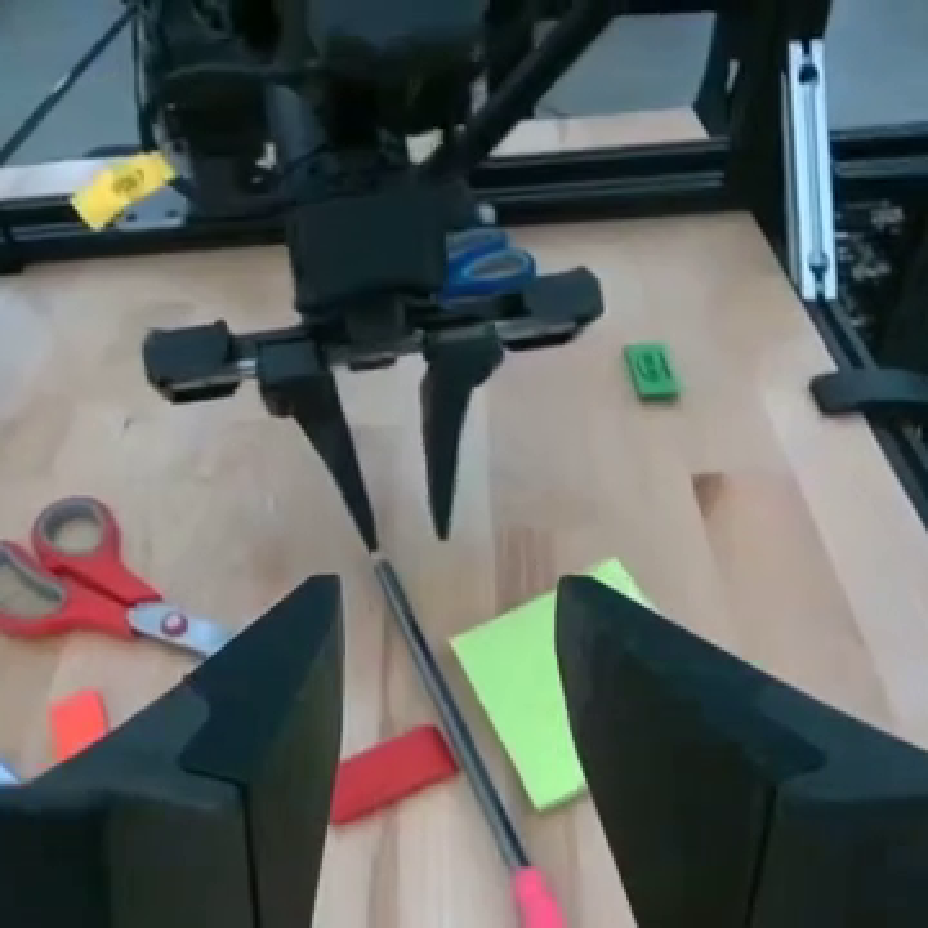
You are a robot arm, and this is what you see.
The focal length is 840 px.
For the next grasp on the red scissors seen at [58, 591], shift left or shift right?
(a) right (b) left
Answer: b
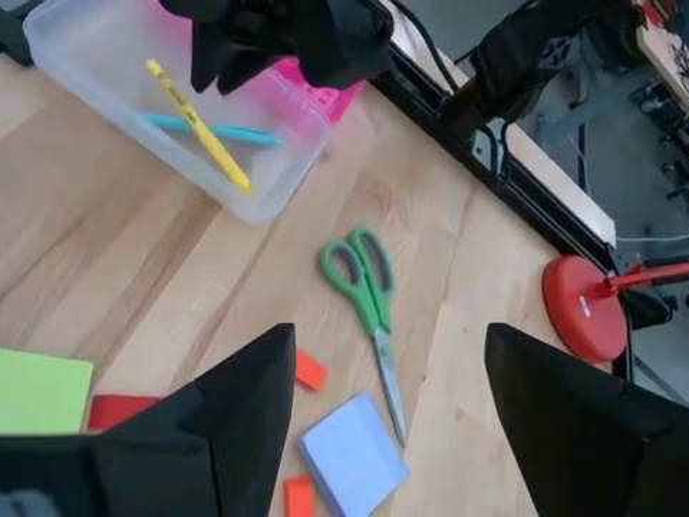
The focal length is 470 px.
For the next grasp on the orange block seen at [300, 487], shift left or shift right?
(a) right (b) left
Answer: b
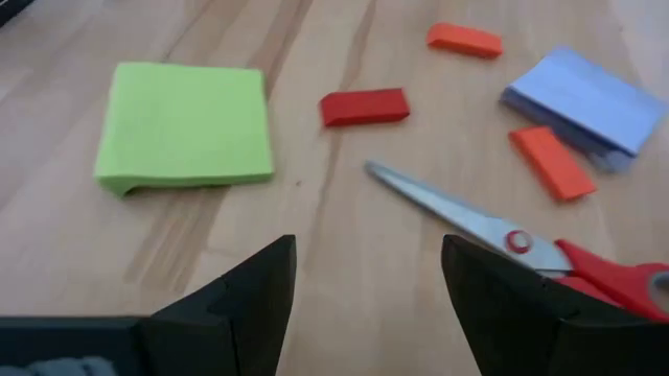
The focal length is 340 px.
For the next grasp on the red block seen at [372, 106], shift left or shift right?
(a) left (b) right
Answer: b
